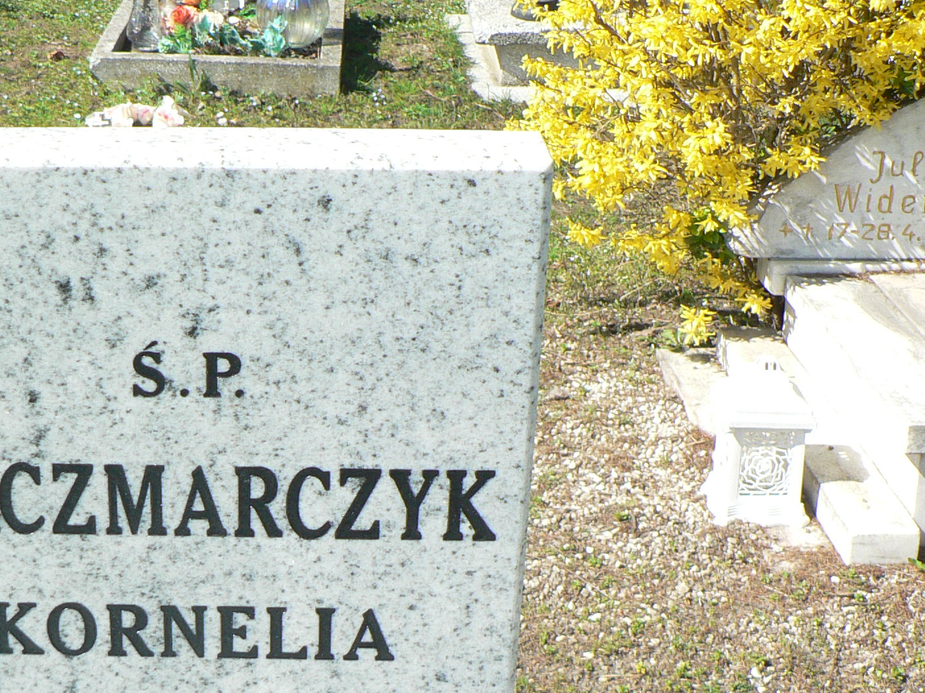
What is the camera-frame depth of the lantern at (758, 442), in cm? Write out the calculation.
Edges: (768, 359), (757, 524)
Physical span across the view ≈ 25.0 cm
Span in pixels = sqrt((768 - 757)^2 + (524 - 359)^2) = 165 px
Focal length ≈ 1750 px
Distance = focal length * physical span / span in pixels = 1750 * 25.0 / 165 = 265.2 cm
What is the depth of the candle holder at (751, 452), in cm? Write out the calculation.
Edges: (769, 358), (757, 524)
Physical span across the view ≈ 25.1 cm
Span in pixels = sqrt((769 - 757)^2 + (524 - 358)^2) = 166 px
Distance = focal length * physical span / span in pixels = 1750 * 25.1 / 166 = 264.6 cm
